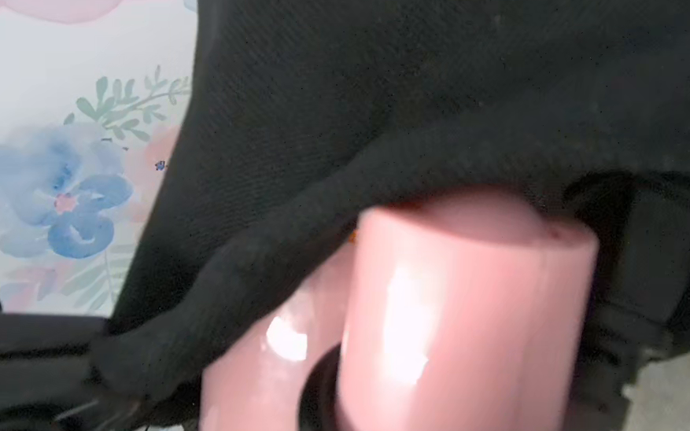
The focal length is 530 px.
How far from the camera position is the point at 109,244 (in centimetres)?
70.9

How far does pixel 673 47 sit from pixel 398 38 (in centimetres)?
4.5

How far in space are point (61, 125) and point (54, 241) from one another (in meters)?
0.13

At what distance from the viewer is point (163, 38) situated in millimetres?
621

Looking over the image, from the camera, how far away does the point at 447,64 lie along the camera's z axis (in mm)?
87

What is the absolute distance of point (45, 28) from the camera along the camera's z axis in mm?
578

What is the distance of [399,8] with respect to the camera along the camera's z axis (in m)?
0.09

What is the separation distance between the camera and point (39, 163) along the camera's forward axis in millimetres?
639

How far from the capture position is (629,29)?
0.07 metres

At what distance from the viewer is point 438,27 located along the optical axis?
88 mm

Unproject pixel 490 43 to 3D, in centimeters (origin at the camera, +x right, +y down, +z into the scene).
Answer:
(2.4, -2.7, 8.3)

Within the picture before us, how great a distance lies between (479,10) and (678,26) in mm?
32

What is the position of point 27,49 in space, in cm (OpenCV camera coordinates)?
(-30.6, -15.8, 58.3)

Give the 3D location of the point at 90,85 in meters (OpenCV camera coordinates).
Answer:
(-0.264, -0.134, 0.620)

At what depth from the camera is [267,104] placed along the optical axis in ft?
0.34
